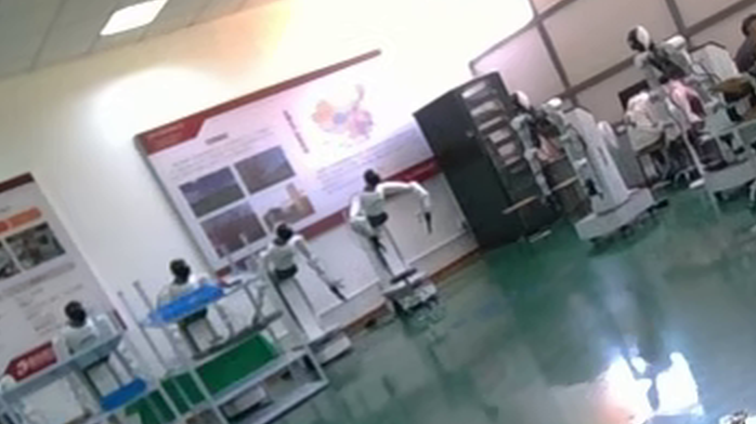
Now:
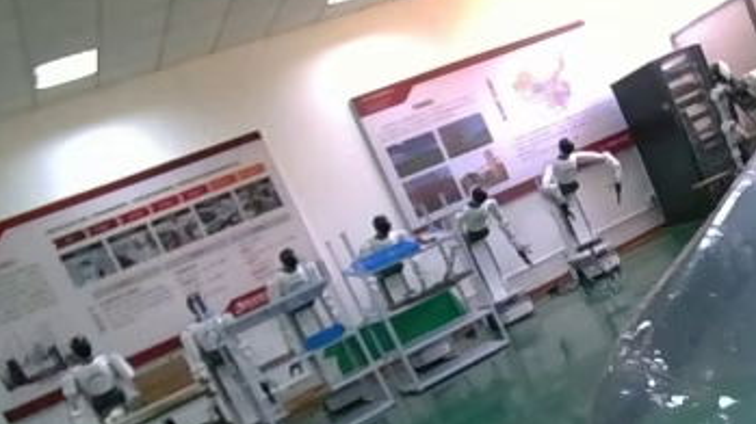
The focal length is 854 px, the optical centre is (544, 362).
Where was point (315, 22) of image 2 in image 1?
[88, 55]
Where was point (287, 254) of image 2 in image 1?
[73, 307]
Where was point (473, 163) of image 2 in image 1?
[275, 198]
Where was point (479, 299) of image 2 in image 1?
[292, 339]
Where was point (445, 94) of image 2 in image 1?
[240, 127]
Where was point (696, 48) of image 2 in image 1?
[495, 76]
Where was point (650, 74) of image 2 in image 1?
[452, 102]
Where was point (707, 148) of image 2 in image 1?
[513, 172]
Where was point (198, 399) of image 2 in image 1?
out of view
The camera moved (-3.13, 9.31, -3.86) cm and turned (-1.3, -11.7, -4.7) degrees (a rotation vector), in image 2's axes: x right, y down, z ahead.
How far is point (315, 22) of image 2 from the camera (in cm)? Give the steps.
Match in image 1: (88, 55)
Lens distortion: small
Without the rotation = (88, 55) rotated by (1.3, 11.7, 4.7) degrees = (314, 31)
Parallax in y = 31 - 22 = 9 px, too small to triangulate
Depth by eye: about 819.5 cm
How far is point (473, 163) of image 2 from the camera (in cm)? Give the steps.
Match in image 1: (275, 198)
Lens distortion: small
Without the rotation = (275, 198) rotated by (1.3, 11.7, 4.7) degrees = (471, 171)
Parallax in y = 171 - 163 = 8 px, too small to triangulate
Depth by eye: about 860.7 cm
